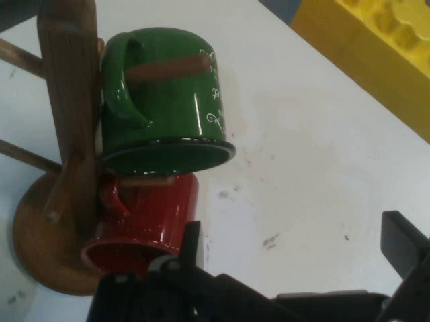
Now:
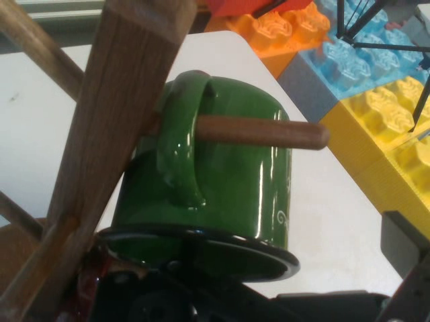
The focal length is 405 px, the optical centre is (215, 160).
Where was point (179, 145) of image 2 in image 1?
[118, 90]
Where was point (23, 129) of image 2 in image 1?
[28, 96]
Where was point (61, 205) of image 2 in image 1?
[66, 148]
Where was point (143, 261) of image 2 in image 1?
[135, 171]
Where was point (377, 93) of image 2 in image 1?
out of view
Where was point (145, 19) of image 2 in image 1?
[62, 27]
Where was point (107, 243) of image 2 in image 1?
[103, 164]
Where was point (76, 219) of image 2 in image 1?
[80, 155]
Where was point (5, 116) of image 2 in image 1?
[9, 89]
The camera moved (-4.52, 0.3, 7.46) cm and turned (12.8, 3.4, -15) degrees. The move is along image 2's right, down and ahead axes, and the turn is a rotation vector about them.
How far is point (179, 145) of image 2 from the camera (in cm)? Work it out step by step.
Match in image 1: (118, 90)
Lens distortion: small
Corrected for the turn = (118, 90) rotated by (-12.8, -3.4, 15) degrees = (104, 154)
Shift in x = 104 − 179 = -75 px
Pixels from centre = 104 − 215 = -111 px
Depth = (focal length × move right − pixels from centre × move ahead) ÷ shift = (405 × (-4.52) − (-111) × 7.46) ÷ (-75) = (-1830.6 − (-828.06)) ÷ (-75) = -1002.54 ÷ (-75) = 13.4 cm
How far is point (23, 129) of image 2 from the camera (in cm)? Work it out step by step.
Match in image 1: (28, 96)
Lens distortion: small
Corrected for the turn = (28, 96) rotated by (-12.8, -3.4, 15) degrees = (15, 136)
Shift in x = 15 − 23 = -8 px, too small to triangulate
Depth by eye ≈ 42.2 cm
